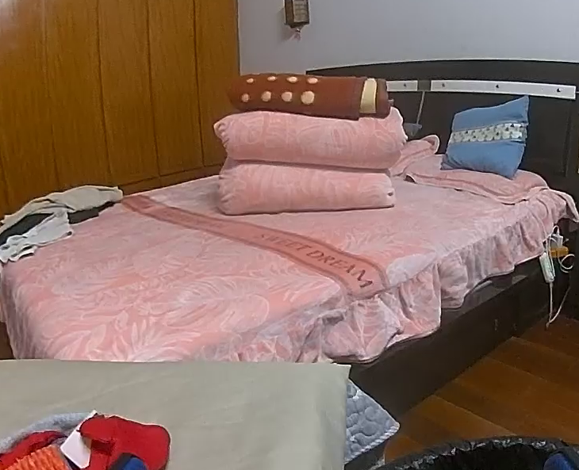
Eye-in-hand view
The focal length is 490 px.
Operator: Please give distance of the spot at column 371, row 260 from the spot at column 2, row 111. [meters]
Robot: 2.83
Operator: The spot at column 41, row 425 is how far from the spot at column 95, row 265, in meters?
Robot: 0.90
Operator: As seen in the photo, which lies farther from the camera: the spot at column 371, row 260 or the spot at column 2, row 111?
Robot: spot at column 2, row 111
Operator: Range to the spot at column 41, row 425, in meters?
Robot: 0.43
Operator: For this image, determine the depth of the spot at column 477, row 178. [meters]
Robot: 1.89
Operator: Is the spot at column 95, row 265 less than 0.8 meters away from where the picture was taken? Answer yes or no.
Robot: no
Operator: Let me know the depth of the spot at column 473, row 95. [meters]
Robot: 2.22
Operator: From where this photo was taken, how far away is the spot at column 383, row 28, in meters?
Robot: 2.66
